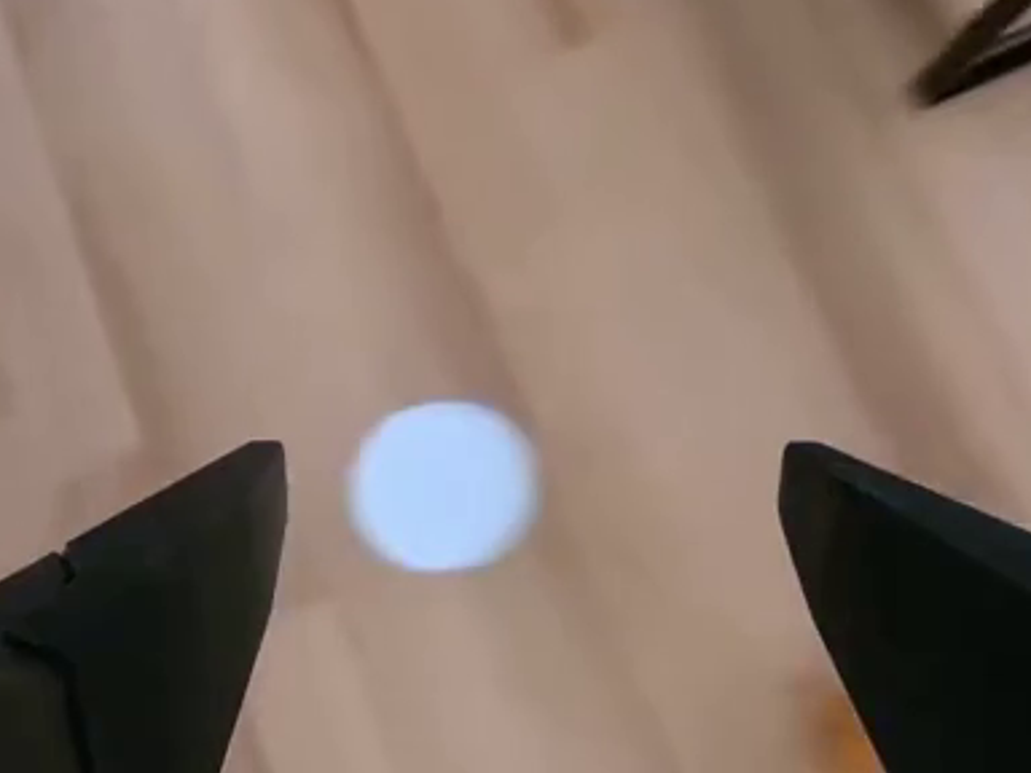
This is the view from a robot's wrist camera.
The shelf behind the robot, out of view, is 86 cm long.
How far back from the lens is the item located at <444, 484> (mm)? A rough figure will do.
Roughly 225 mm from the viewpoint.
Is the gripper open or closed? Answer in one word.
Open
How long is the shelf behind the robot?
The shelf behind the robot is 86 cm long.
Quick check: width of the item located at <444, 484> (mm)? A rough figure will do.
I'd put it at 49 mm.
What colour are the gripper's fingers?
Black
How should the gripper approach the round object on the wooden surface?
Centre over it, then lower slowly
